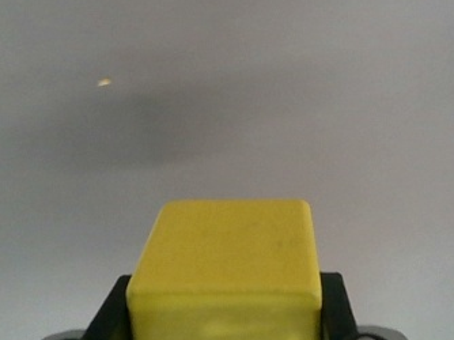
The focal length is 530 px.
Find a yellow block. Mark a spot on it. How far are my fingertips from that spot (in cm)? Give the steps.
Where the fingertips would meet: pixel (229, 298), depth ≈ 16.4 cm
Yellow block: pixel (226, 284), depth ≈ 13.4 cm
Forward = object depth - fingertip depth = 13.4 - 16.4 = -3.0 cm
Right of the fingertips ≈ 0.1 cm
Down from the fingertips ≈ -1.4 cm
Total distance = √(forward² + right² + down²) = √((-3.0)² + 0.1² + (-1.4)²) = 3.3 cm
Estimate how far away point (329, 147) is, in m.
0.363
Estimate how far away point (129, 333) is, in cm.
13.7
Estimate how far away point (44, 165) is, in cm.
37.5
